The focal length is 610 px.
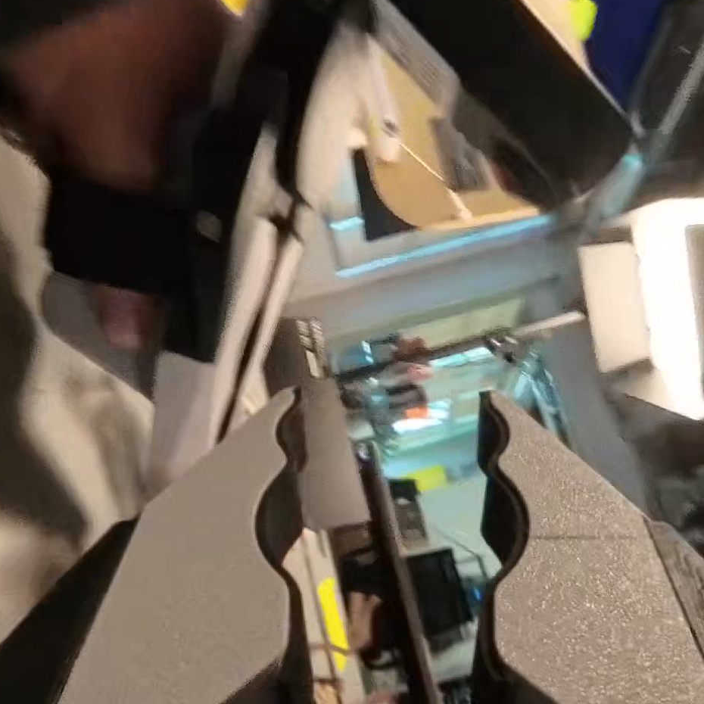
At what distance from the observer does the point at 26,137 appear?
18.0 cm

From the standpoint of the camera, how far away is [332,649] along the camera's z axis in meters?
0.509

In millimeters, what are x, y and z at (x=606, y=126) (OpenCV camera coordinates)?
(66, -56, 165)

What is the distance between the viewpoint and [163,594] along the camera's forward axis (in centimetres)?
7.9

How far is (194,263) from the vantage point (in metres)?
0.158

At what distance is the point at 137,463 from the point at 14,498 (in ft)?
0.266

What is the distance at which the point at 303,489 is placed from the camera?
0.641 m

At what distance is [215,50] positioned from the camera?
168 millimetres

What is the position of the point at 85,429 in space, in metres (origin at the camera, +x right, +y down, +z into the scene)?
(-0.088, 0.029, 0.208)

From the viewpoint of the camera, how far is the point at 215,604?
0.077 meters

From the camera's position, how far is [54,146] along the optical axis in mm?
170

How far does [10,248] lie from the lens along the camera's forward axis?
0.664 feet

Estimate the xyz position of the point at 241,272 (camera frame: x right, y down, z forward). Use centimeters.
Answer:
(-2.8, -1.8, 16.5)
